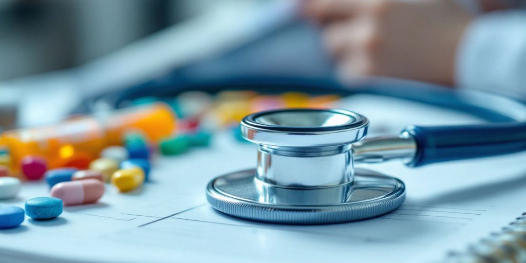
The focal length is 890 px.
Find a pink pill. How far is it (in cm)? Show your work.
Location: (78, 191)
Opposite edges: (51, 193), (104, 190)
Apparent size = √((104 − 51)² + (193 − 190)²) = 53 px
Actual size ≈ 1.3 cm
Distance from the camera = focal length × actual size ÷ apparent size = 890 × 1.3 ÷ 53 = 21.8 cm
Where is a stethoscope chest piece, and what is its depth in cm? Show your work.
Location: (304, 172)
Opposite edges: (214, 178), (402, 183)
Apparent size = √((402 − 214)² + (183 − 178)²) = 188 px
Actual size ≈ 4.5 cm
Distance from the camera = focal length × actual size ÷ apparent size = 890 × 4.5 ÷ 188 = 21.3 cm
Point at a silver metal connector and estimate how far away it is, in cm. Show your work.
Location: (385, 149)
Opposite edges: (352, 152), (416, 146)
Apparent size = √((416 − 352)² + (152 − 146)²) = 64 px
Actual size ≈ 1.7 cm
Distance from the camera = focal length × actual size ÷ apparent size = 890 × 1.7 ÷ 64 = 23.6 cm
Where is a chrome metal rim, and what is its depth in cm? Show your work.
Location: (305, 200)
Opposite edges: (207, 200), (403, 198)
Apparent size = √((403 − 207)² + (200 − 198)²) = 196 px
Actual size ≈ 4.6 cm
Distance from the camera = focal length × actual size ÷ apparent size = 890 × 4.6 ÷ 196 = 20.9 cm
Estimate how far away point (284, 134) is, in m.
0.21
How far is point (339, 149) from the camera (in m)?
0.21
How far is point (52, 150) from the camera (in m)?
0.28
